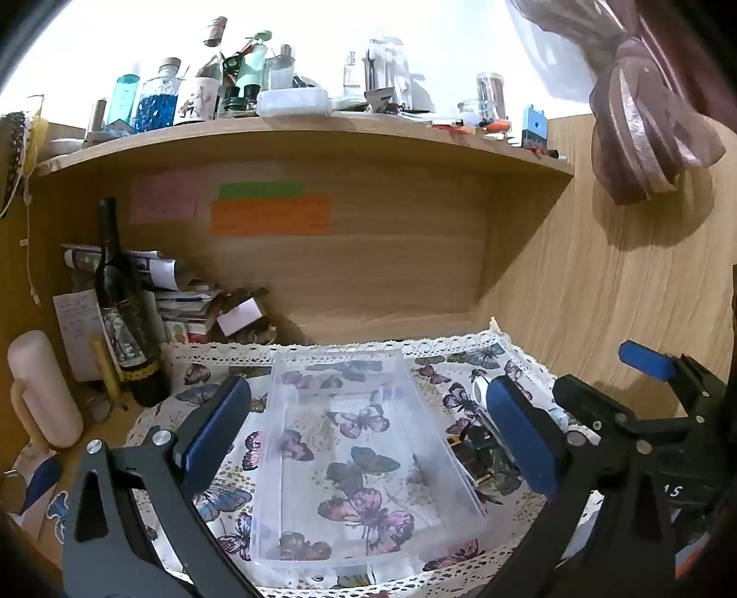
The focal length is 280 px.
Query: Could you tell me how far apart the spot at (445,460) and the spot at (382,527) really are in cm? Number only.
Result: 11.3
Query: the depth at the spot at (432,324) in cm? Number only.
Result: 58.5
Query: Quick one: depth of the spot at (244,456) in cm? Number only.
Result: 25.6
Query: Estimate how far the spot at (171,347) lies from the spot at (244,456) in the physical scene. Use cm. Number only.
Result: 21.4
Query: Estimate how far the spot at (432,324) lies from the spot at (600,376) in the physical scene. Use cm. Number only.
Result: 36.1
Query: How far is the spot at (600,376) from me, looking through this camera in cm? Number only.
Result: 27.5
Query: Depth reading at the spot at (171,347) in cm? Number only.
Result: 35.1
